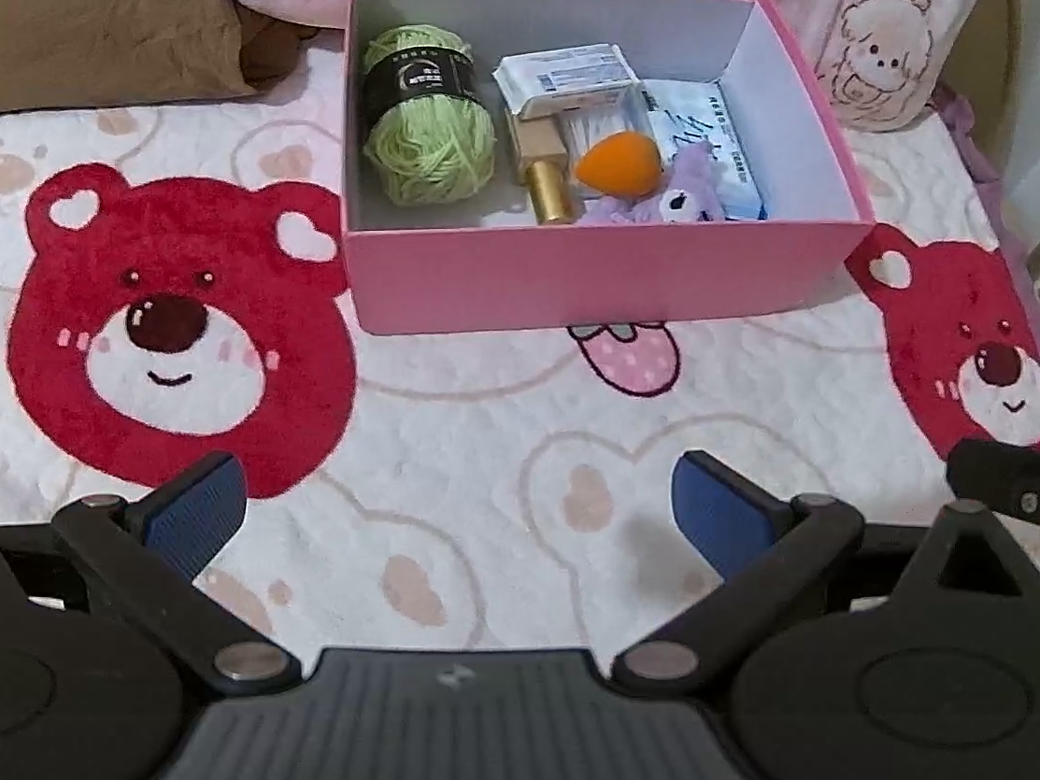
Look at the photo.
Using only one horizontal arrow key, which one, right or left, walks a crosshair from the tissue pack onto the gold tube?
left

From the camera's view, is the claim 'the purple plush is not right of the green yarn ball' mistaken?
yes

